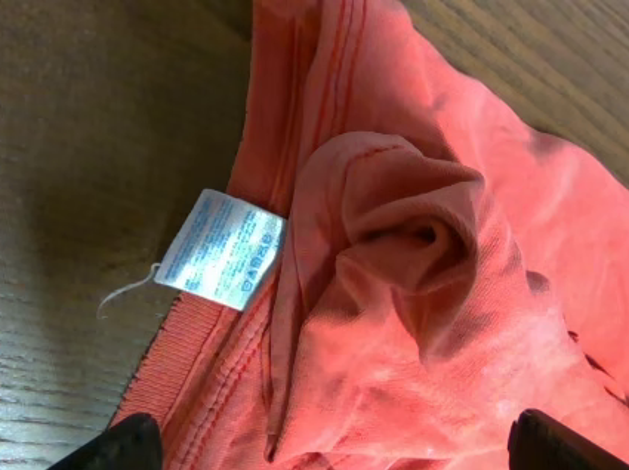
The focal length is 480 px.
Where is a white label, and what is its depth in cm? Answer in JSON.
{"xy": [225, 244], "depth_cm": 14.0}
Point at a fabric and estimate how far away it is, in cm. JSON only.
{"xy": [486, 290], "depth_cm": 13.6}
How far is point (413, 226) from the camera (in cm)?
13.7
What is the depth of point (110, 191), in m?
0.139
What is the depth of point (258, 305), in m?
0.146
